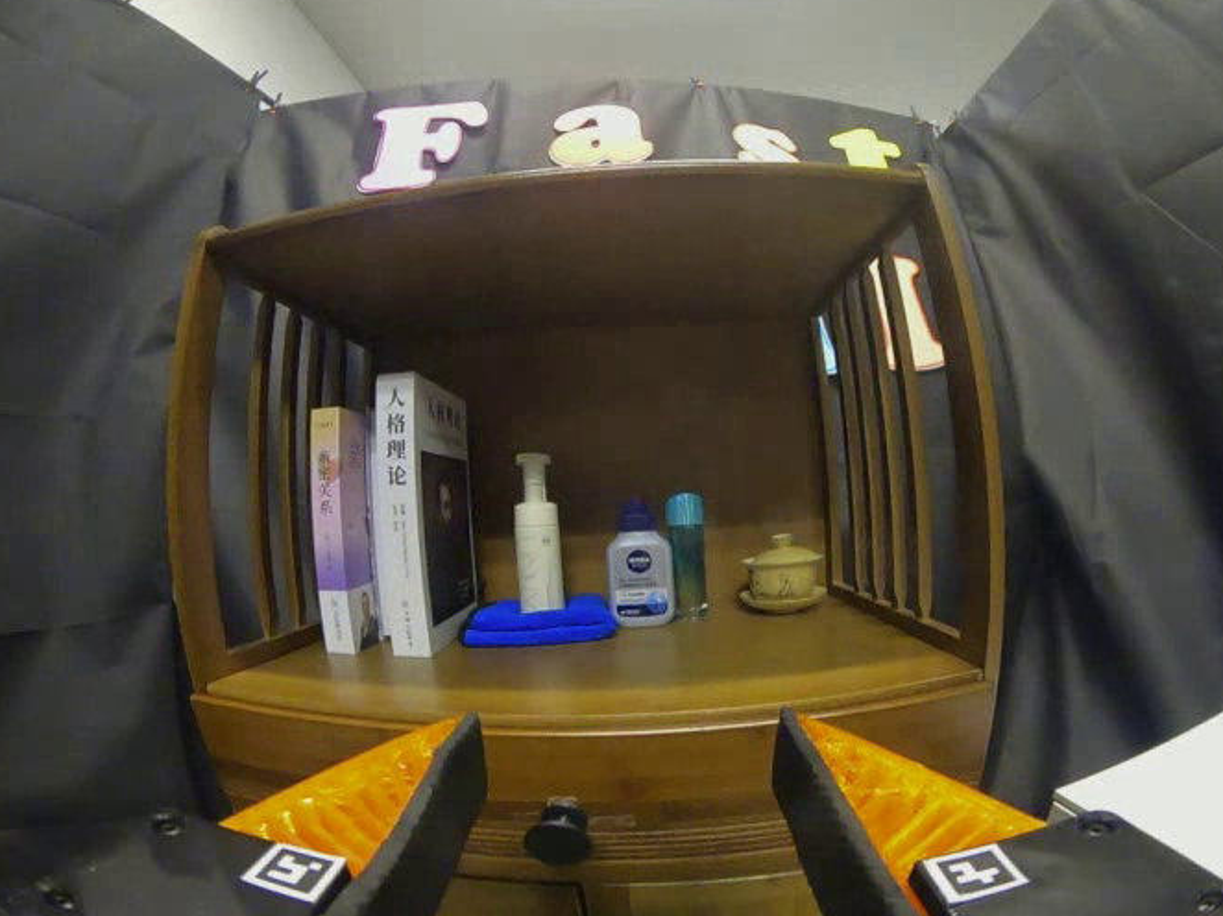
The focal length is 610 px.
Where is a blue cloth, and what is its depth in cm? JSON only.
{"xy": [503, 628], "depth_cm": 50.1}
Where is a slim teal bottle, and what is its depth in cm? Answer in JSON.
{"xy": [682, 512], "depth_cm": 57.5}
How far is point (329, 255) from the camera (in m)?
0.42
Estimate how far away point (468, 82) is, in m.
1.18
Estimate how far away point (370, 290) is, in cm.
50.3
